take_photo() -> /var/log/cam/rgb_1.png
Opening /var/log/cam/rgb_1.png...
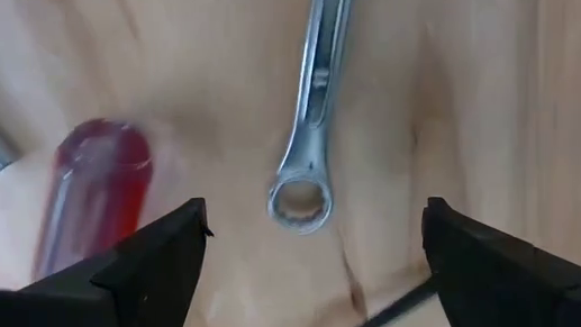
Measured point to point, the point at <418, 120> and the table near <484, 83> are 22 mm apart.
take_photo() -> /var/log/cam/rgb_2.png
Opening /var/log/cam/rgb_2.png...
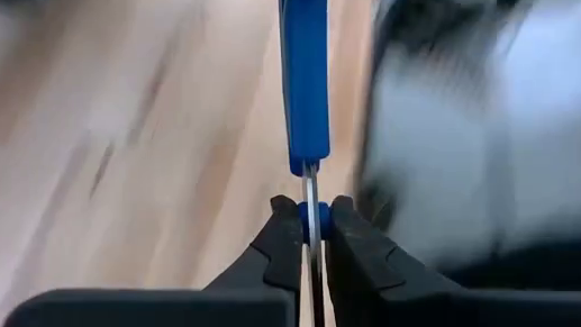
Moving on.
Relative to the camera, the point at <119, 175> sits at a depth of 290 mm.
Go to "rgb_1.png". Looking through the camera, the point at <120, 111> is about 109 mm away.
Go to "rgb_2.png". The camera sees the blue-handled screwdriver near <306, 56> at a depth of 91 mm.
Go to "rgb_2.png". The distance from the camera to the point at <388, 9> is 477 mm.
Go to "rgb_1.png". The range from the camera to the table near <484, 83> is 108 mm.
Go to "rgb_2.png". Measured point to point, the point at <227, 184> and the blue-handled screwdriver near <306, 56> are 248 mm apart.
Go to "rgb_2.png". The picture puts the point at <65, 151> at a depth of 276 mm.
